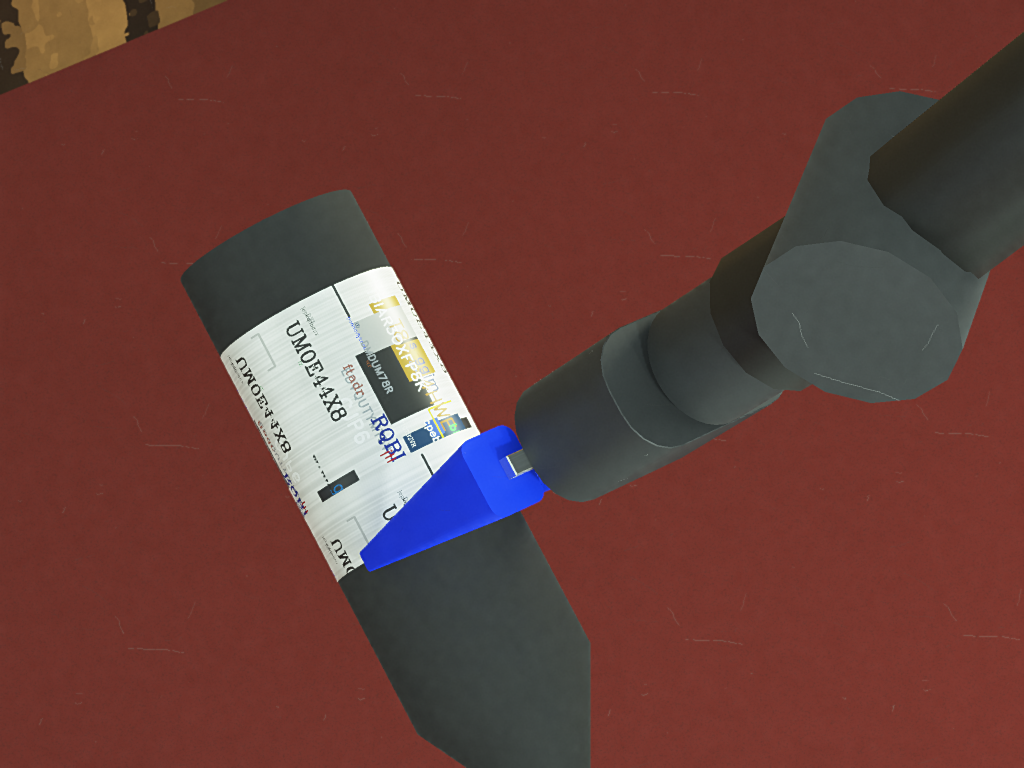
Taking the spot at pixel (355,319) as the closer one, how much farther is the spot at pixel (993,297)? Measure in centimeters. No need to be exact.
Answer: 165 centimetres
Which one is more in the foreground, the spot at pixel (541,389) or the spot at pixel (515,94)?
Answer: the spot at pixel (541,389)
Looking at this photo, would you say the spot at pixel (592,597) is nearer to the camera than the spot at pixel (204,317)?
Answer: no
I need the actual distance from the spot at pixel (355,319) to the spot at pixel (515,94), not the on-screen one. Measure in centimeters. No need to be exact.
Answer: 188 centimetres
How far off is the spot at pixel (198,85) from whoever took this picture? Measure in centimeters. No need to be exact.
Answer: 334 centimetres
